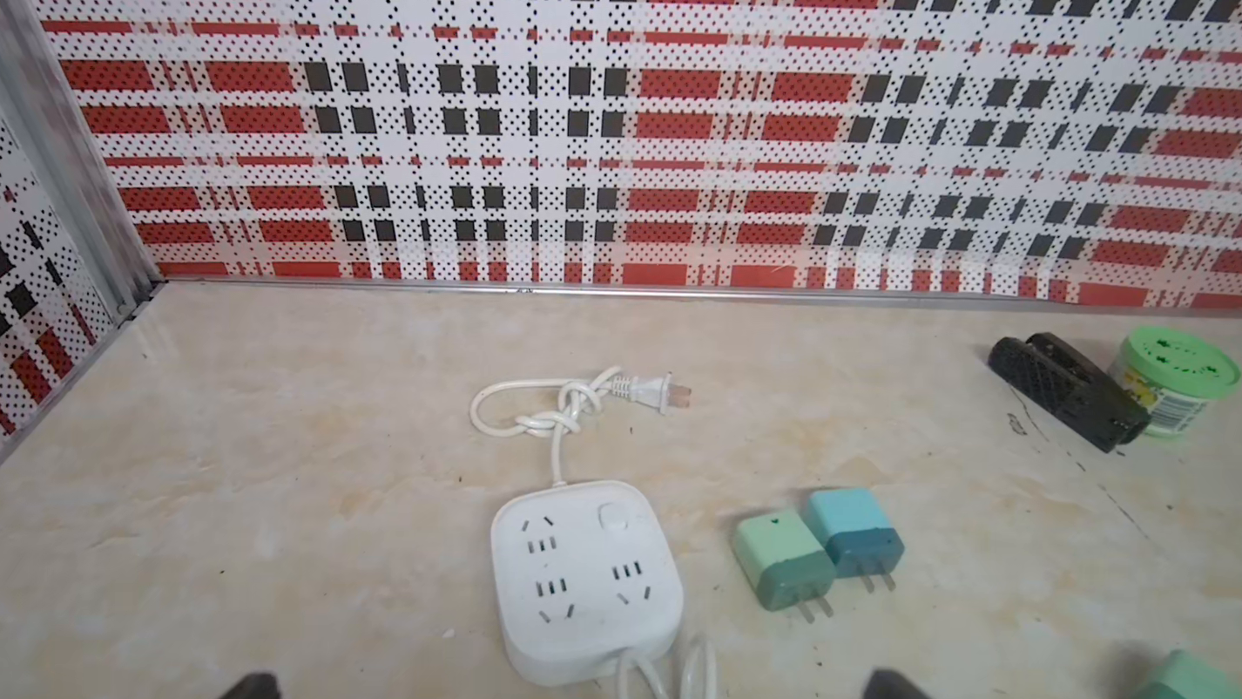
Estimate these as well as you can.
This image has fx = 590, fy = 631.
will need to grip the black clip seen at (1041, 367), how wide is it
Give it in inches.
1.9 in, roughly.
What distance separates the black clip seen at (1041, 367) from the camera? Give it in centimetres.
46.5 cm, roughly.
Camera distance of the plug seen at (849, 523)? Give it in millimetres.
The camera is 352 mm from the plug seen at (849, 523).
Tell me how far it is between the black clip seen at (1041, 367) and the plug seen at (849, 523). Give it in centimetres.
About 25.0 cm apart.
